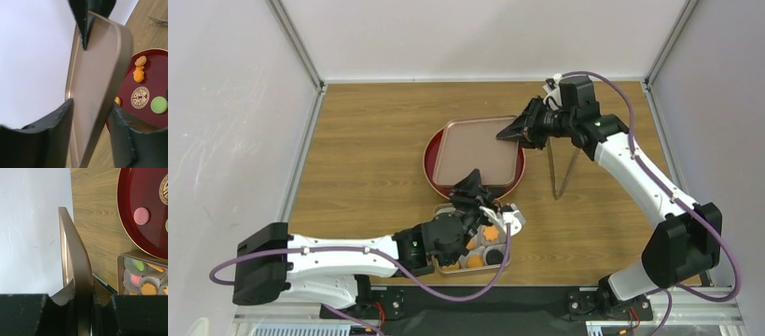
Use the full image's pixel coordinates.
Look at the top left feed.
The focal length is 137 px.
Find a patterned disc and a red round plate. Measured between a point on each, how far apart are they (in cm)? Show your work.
Patterned disc: at (140, 97), depth ~ 41.7 cm
Red round plate: at (167, 70), depth ~ 36.9 cm
Gap in the image plane ~ 9.8 cm
Depth gap = 41.7 - 36.9 = 4.8 cm
Straight-line distance = sqrt(gap in the image plane**2 + depth gap**2) = sqrt(9.8**2 + 4.8**2) = 10.9 cm
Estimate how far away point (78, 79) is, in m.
0.248
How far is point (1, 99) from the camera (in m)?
0.647
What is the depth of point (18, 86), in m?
0.645
